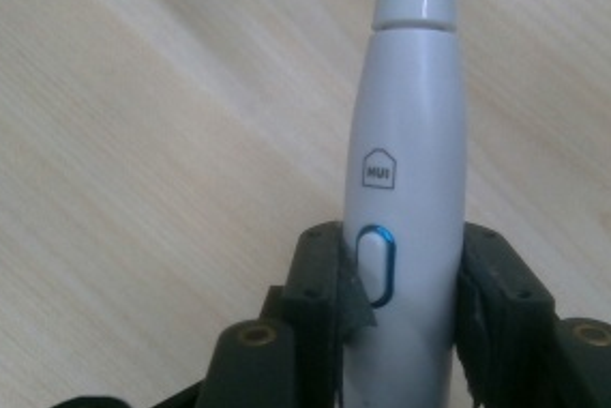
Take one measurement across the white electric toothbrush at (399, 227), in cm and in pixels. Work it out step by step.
Actual span ≈ 2.3 cm
Edge pixels: (343, 227), (461, 228)
Apparent span = sqrt((461 - 343)^2 + (228 - 227)^2) = 118 px
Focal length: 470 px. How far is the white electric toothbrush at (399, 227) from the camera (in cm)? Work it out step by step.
Distance = focal length * actual span / apparent span = 470 * 2.3 / 118 = 9.2 cm
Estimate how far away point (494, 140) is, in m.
0.179
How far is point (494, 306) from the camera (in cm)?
7.7
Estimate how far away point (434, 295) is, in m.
0.090
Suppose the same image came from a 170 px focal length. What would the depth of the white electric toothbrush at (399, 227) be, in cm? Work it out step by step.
Distance = focal length * actual span / apparent span = 170 * 2.3 / 118 = 3.3 cm
